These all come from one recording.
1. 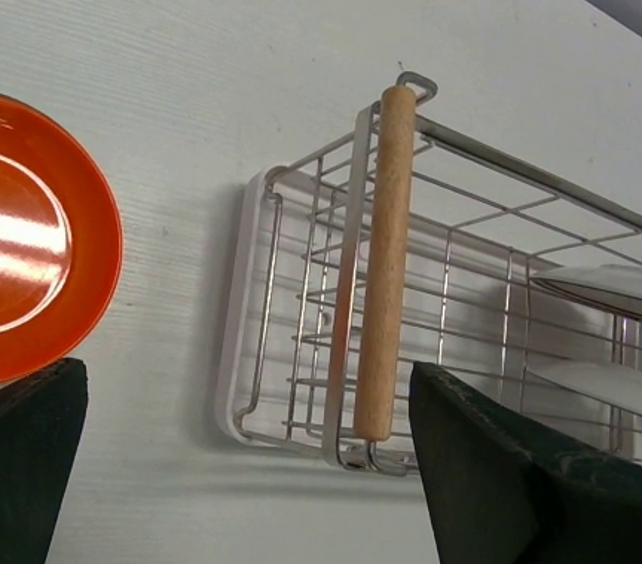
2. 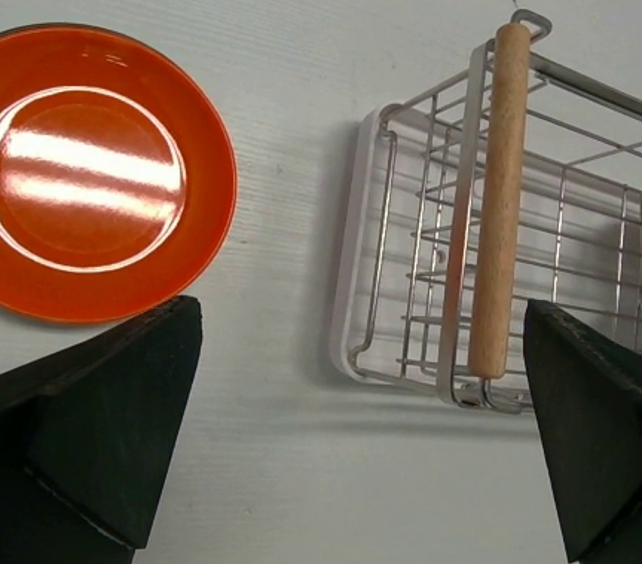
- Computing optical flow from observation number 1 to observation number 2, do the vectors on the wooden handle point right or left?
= right
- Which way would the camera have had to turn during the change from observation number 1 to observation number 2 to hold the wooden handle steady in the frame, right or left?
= right
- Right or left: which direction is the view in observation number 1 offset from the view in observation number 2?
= right
